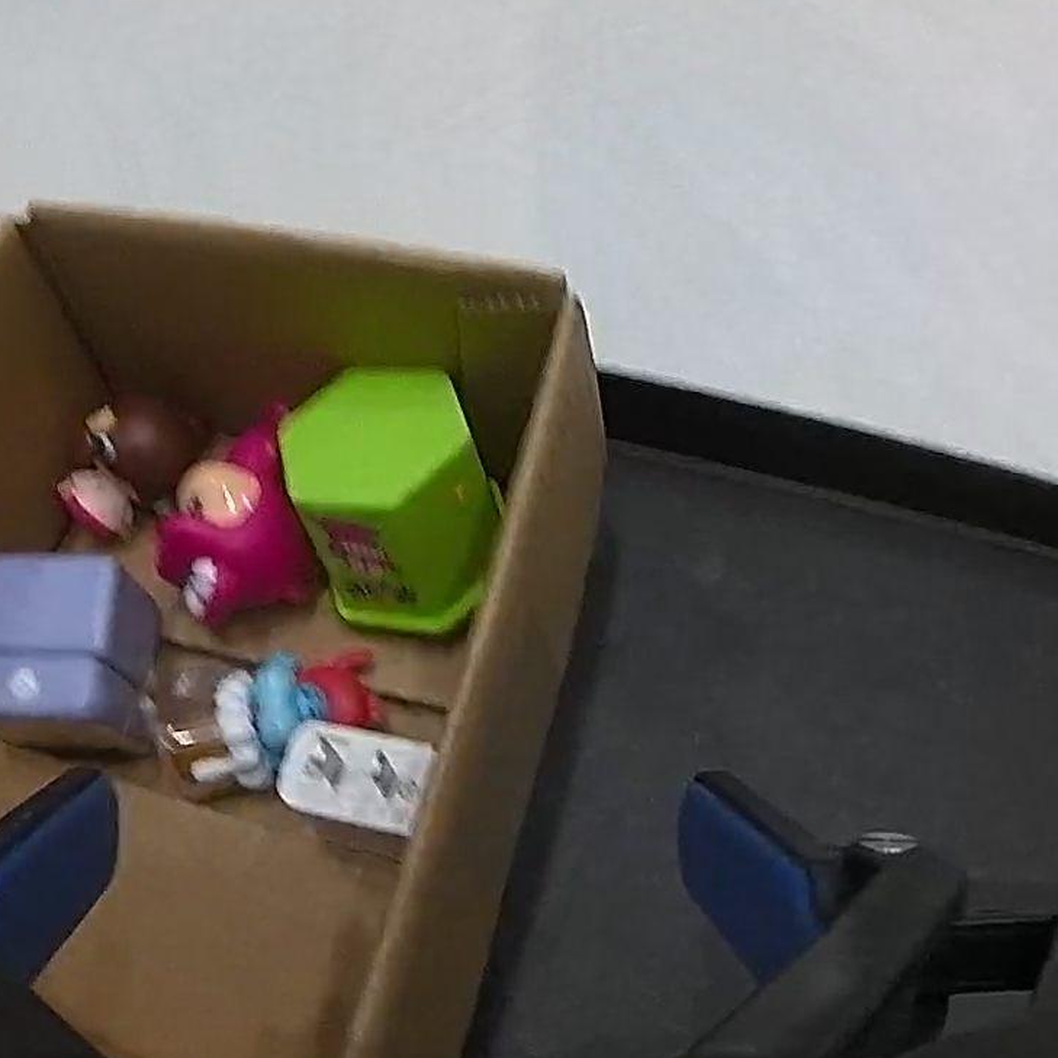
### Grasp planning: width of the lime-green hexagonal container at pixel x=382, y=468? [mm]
46 millimetres, roughly.

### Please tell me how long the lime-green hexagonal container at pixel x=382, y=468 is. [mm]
It comes to about 74 millimetres.

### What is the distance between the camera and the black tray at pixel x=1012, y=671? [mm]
Approximately 277 millimetres.

